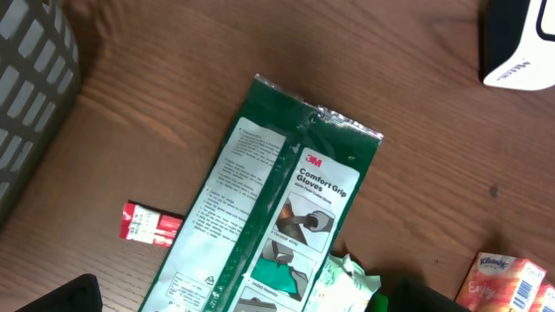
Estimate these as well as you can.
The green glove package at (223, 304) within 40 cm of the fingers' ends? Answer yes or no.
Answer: yes
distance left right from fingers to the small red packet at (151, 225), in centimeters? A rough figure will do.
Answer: left: 9 cm
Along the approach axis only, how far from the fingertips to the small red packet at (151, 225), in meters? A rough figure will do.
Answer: 0.18 m
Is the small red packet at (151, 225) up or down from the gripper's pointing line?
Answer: down
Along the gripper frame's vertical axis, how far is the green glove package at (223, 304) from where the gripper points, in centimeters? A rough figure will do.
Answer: down: 15 cm
